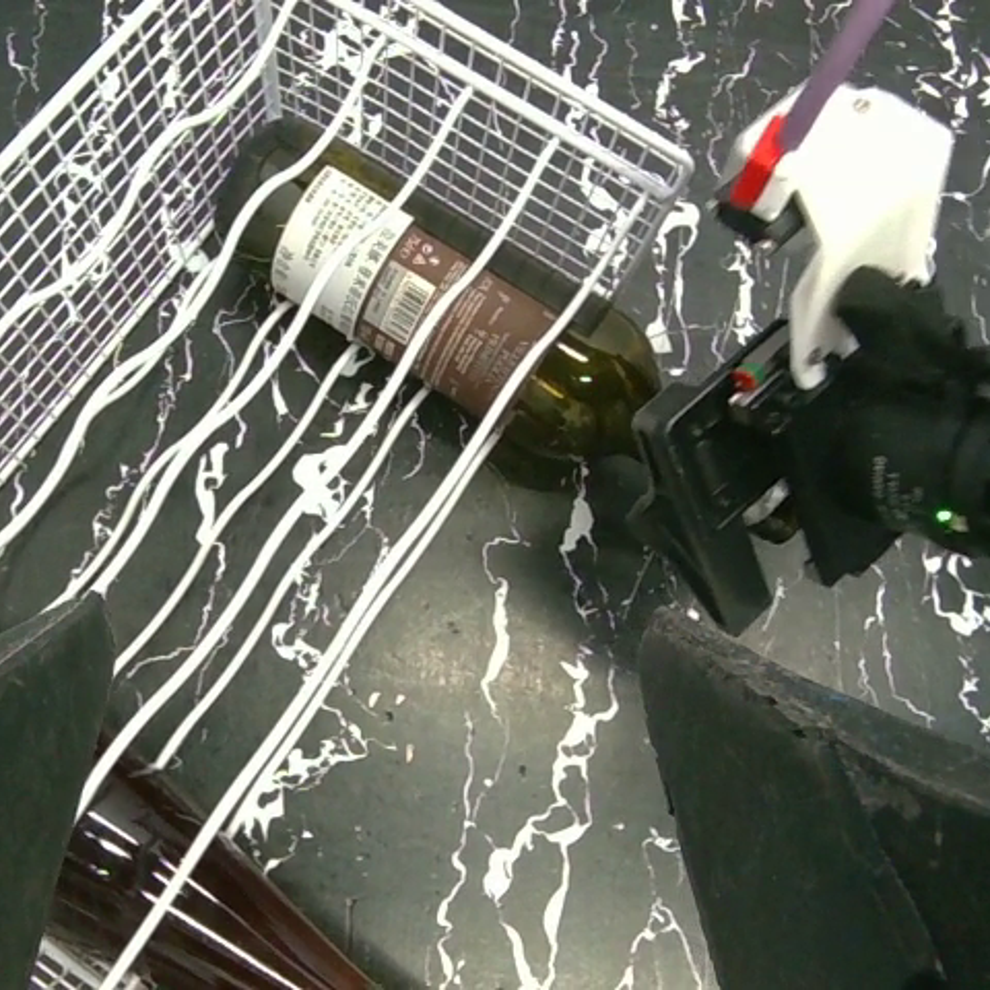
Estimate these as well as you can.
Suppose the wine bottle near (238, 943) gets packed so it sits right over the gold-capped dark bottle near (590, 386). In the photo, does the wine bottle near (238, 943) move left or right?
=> right
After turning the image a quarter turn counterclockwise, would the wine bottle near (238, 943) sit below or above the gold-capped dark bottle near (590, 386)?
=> below
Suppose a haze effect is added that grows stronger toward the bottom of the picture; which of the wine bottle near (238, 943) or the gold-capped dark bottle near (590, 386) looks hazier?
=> the wine bottle
